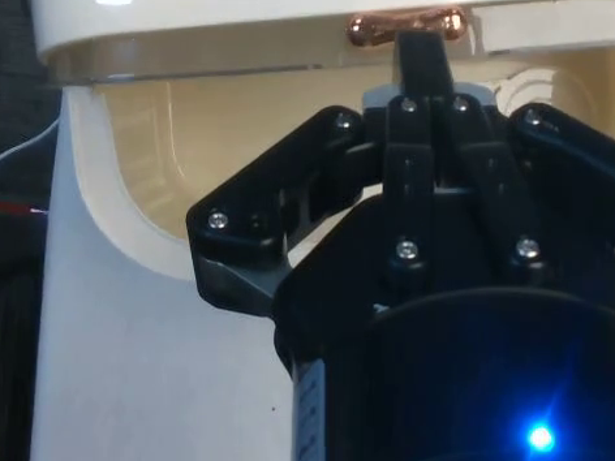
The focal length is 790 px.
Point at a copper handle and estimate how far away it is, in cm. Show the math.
Position in the image: (369, 29)
Edges: (347, 31), (466, 22)
Apparent span = sqrt((466 - 347)^2 + (31 - 22)^2) = 119 px
True span ≈ 4.3 cm
Depth = focal length * true span / apparent span = 790 * 4.3 / 119 = 28.5 cm
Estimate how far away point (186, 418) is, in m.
0.588
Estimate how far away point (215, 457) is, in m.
0.589
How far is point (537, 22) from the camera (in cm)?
29.1
